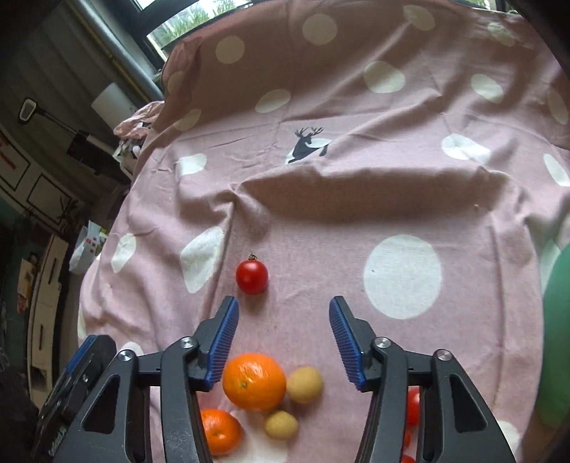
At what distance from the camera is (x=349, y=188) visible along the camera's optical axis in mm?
182

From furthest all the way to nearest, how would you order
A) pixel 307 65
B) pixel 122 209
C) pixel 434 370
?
1. pixel 122 209
2. pixel 307 65
3. pixel 434 370

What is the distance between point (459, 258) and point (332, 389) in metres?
0.146

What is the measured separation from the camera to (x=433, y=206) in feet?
0.521

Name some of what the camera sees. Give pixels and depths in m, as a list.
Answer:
- pink polka-dot cloth (356, 214): 0.188 m
- red cherry tomato (252, 277): 0.178 m

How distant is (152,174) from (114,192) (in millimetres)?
1549

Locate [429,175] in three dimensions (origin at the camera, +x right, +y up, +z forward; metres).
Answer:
(0.125, 0.060, 0.152)

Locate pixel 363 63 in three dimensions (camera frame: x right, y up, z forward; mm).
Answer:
(128, 291, 246)

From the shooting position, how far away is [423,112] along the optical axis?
0.676 ft

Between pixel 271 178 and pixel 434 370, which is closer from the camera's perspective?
pixel 434 370

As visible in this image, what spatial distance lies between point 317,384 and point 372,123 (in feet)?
0.852

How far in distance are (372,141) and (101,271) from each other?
455 mm

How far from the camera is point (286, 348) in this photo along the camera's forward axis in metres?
0.163

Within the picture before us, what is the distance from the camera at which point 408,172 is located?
0.524ft

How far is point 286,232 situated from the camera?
0.210 m

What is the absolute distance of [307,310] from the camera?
17.2 centimetres

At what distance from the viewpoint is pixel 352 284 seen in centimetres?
16.9

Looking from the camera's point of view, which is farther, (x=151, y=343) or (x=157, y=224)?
(x=157, y=224)
